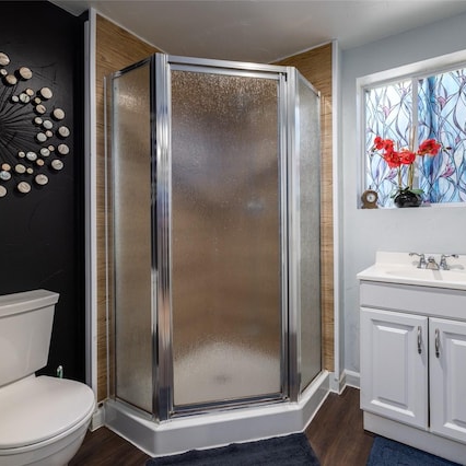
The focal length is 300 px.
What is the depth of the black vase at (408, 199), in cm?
194.6
